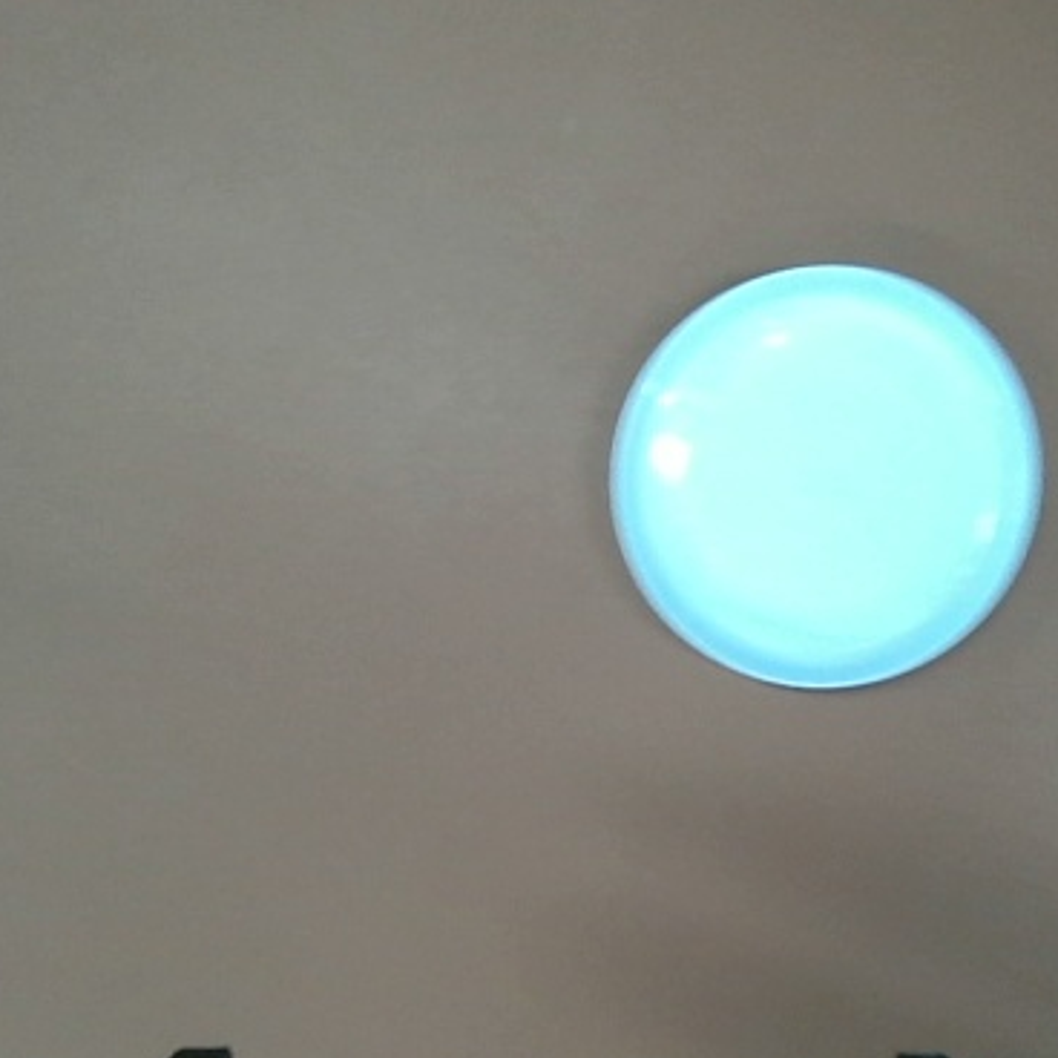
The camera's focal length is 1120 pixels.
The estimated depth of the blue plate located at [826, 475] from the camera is 505mm.
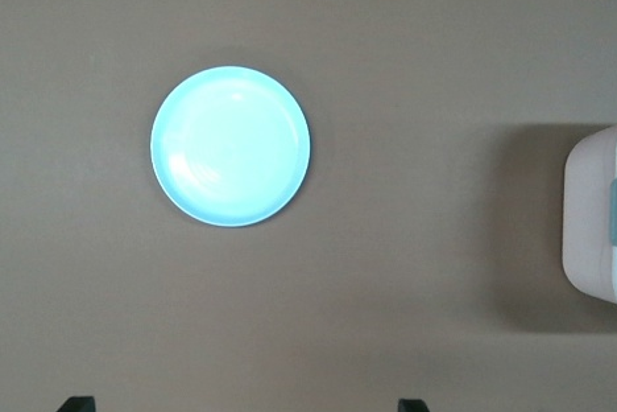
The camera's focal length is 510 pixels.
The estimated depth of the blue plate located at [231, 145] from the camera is 605mm.
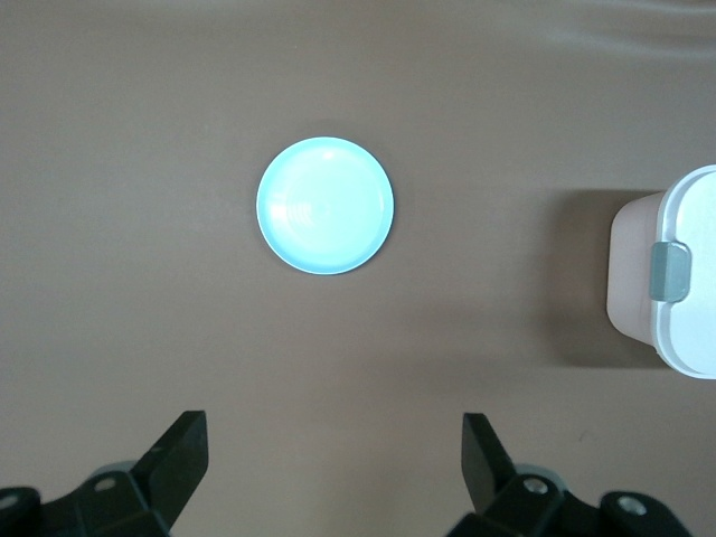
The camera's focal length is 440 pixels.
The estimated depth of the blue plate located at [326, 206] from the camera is 598mm.
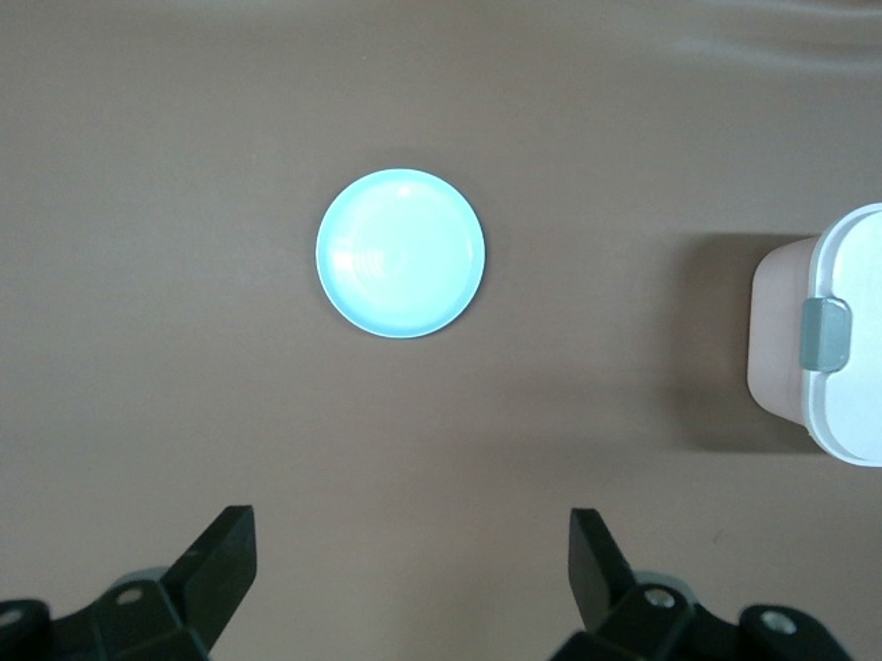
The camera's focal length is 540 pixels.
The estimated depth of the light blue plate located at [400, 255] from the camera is 598mm.
